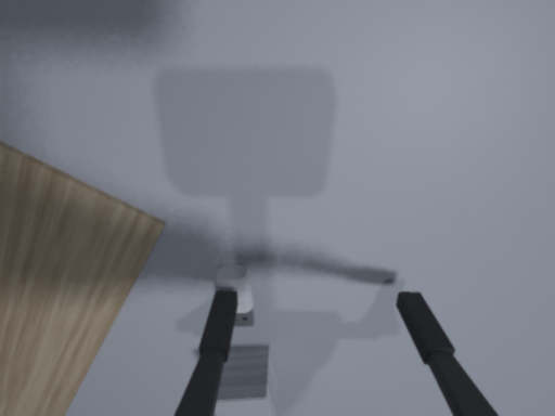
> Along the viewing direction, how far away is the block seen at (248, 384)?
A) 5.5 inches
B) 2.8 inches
A
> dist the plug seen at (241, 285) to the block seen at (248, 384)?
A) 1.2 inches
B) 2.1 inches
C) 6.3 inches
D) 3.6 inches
B
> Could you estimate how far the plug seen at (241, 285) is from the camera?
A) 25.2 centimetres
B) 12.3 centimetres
B
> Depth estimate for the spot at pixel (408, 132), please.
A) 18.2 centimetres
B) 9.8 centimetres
B
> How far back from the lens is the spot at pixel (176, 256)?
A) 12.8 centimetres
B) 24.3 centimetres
A
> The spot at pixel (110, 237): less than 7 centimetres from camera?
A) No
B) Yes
A
